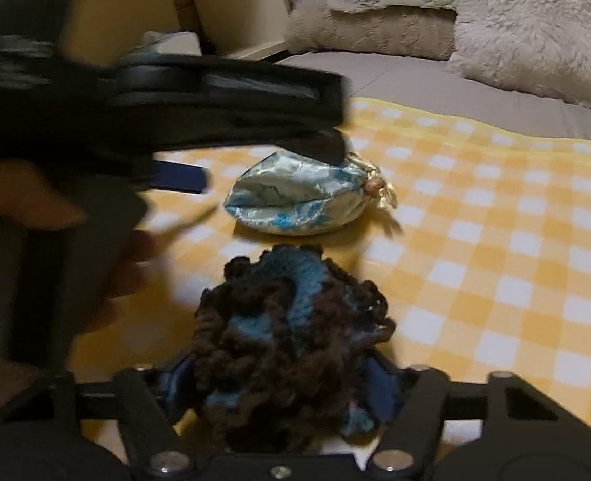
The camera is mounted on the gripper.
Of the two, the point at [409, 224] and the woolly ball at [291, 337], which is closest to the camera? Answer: woolly ball at [291, 337]
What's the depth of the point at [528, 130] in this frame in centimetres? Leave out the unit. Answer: 31
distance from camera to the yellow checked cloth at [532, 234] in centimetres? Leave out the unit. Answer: 20
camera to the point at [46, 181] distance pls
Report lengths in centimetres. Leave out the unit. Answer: 10
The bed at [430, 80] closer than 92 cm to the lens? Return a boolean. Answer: true
